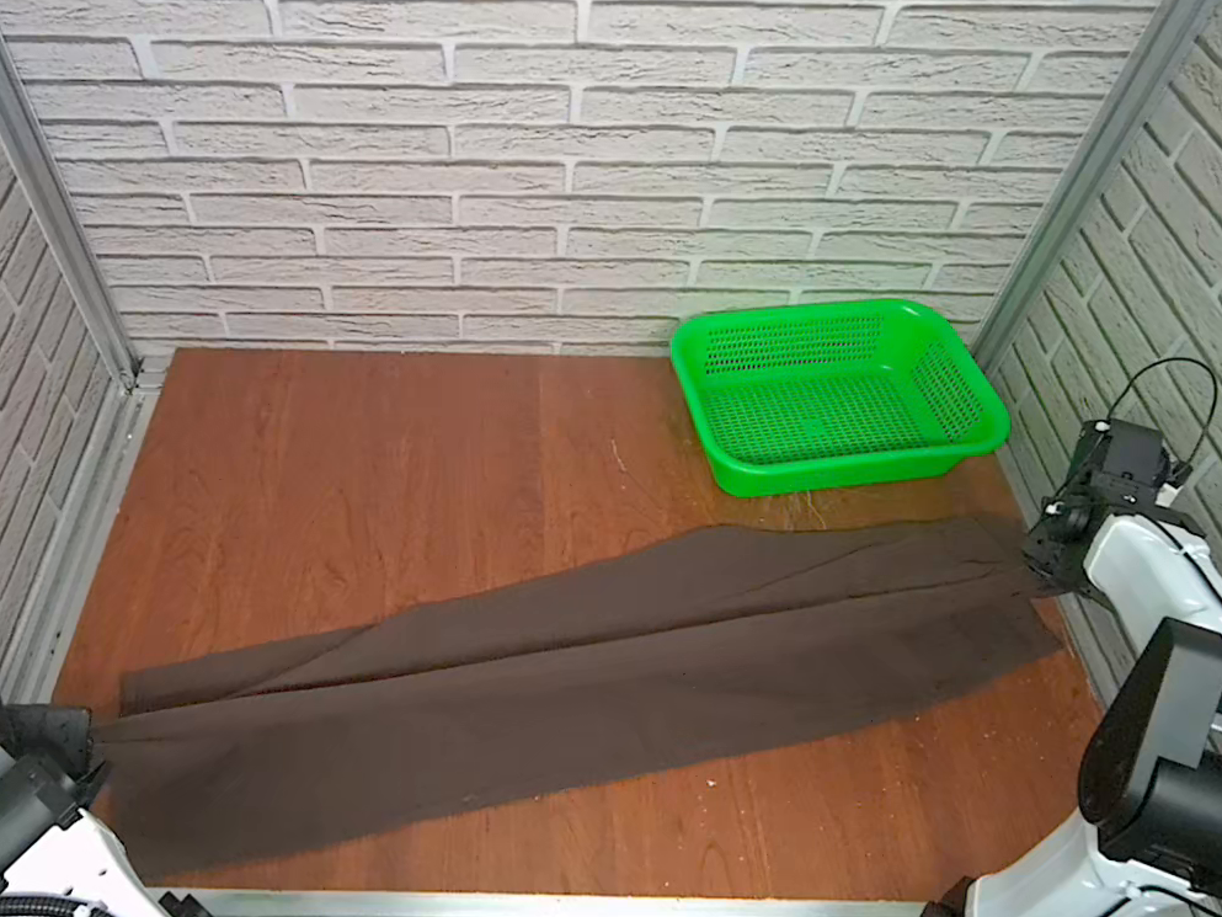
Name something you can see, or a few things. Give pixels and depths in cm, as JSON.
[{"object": "green plastic basket", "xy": [778, 398], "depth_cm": 121.6}]
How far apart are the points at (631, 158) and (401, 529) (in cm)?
51.8
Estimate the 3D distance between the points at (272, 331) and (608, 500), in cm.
52.4
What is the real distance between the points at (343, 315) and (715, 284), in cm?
50.7
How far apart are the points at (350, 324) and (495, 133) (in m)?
0.350
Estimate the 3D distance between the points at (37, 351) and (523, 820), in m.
0.768
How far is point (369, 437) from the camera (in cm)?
117.0
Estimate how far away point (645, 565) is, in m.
1.050
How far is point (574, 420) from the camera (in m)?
1.196
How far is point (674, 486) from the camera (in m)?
1.117
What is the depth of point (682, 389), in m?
1.103
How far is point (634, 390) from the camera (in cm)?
122.9
